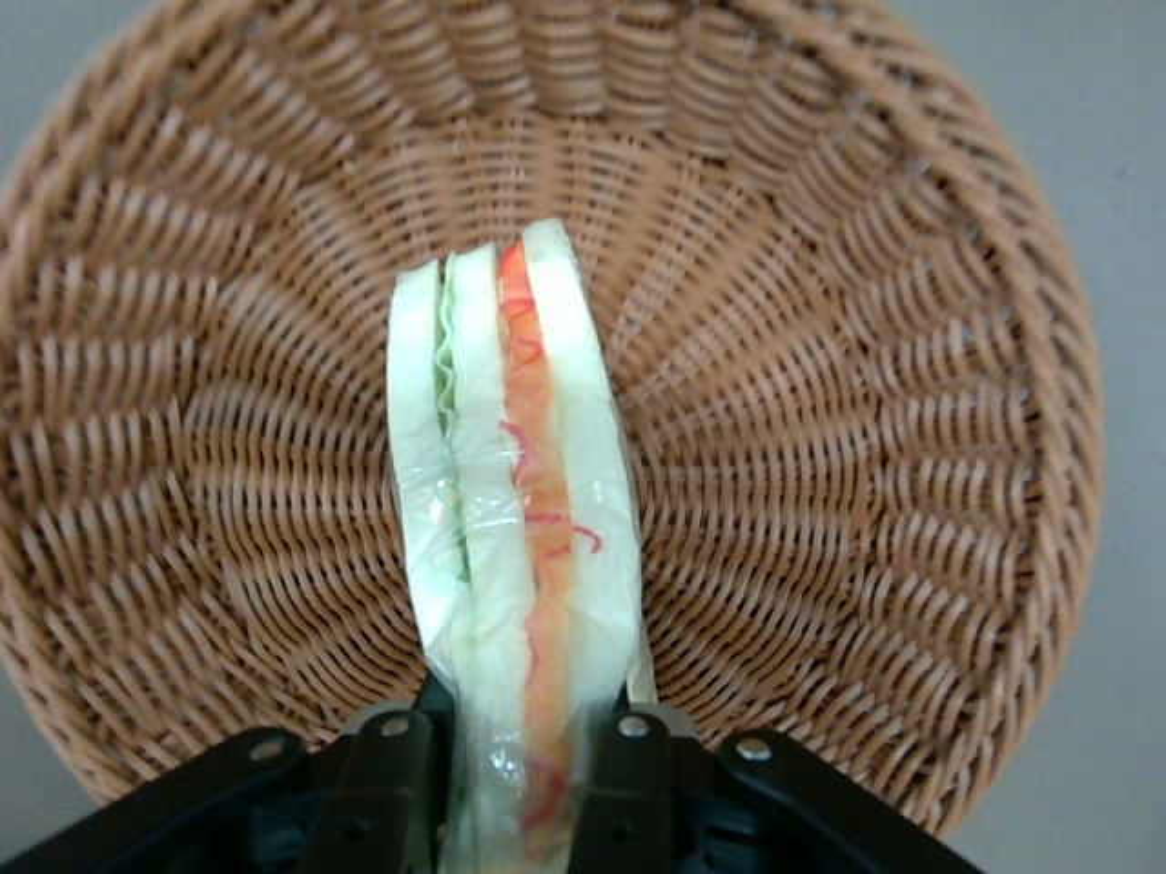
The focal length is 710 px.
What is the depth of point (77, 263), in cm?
17.8
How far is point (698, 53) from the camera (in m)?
0.172
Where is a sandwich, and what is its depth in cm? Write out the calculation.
Location: (521, 548)
Endpoints: (407, 562), (639, 536)
Size in pixels = sqrt((639 - 407)^2 + (562 - 536)^2) = 233 px
Real size: about 4.7 cm
Distance from the camera = focal length * real size / size in pixels = 710 * 4.7 / 233 = 14.3 cm
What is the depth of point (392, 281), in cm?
21.1
